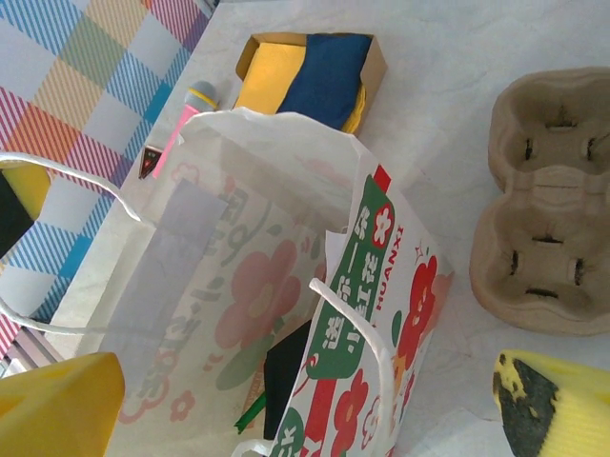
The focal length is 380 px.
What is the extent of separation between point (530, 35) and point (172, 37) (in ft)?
2.100

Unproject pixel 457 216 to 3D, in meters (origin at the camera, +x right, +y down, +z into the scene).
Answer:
(0.165, -0.014, 0.395)

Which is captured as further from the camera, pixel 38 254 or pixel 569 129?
pixel 38 254

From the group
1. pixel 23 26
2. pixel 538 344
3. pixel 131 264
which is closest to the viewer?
pixel 131 264

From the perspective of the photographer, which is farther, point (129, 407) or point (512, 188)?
point (512, 188)

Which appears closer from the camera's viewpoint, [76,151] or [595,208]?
[595,208]

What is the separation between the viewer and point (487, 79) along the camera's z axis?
42.8cm

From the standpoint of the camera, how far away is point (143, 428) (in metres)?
0.243

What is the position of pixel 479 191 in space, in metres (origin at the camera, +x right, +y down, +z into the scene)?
(0.189, -0.040, 0.392)

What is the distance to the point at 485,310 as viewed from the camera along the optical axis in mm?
354

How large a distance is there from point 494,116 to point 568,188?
8.9cm

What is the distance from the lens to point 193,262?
0.248 meters

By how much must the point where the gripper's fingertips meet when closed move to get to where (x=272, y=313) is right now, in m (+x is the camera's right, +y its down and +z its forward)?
(-0.028, 0.043, 0.256)

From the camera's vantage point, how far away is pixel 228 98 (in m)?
0.626

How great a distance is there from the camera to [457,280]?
37.4 cm

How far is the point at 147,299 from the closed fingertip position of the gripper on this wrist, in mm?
161

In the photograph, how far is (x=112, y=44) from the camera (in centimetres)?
66.7

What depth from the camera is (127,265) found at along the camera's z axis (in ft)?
0.705

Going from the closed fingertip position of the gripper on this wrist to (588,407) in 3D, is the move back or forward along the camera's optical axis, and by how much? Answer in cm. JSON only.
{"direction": "back", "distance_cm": 2.9}

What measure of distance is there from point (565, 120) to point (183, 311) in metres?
0.354

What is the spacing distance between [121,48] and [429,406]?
74.8cm

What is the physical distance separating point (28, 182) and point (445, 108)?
41.6 centimetres

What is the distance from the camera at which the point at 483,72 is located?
1.422 feet

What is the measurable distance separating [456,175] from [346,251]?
292mm

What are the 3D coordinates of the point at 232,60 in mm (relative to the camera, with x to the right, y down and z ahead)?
(-120, -298, 654)

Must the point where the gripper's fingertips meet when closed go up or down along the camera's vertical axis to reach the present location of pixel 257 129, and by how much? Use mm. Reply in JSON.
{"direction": "up", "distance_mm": 92}

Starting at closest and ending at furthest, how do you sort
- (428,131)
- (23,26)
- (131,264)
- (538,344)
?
(131,264) → (538,344) → (428,131) → (23,26)
